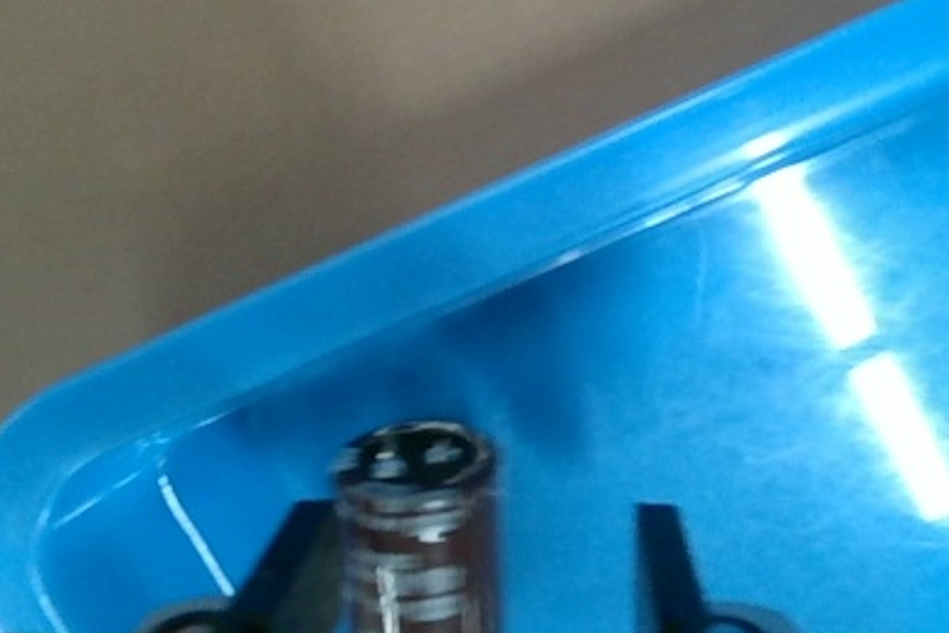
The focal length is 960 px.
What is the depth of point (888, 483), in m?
0.183
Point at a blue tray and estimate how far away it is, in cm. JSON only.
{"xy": [782, 116], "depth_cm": 13.7}
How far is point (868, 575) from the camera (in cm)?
18.7
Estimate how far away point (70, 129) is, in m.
0.170
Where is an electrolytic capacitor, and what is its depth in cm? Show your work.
Pixel: (417, 594)
Edge pixels: (343, 576), (498, 571)
Span in the image = √((498 − 343)² + (576 − 571)²) = 155 px
True span ≈ 2.5 cm
Depth = focal length × true span ÷ span in the image = 960 × 2.5 ÷ 155 = 15.5 cm
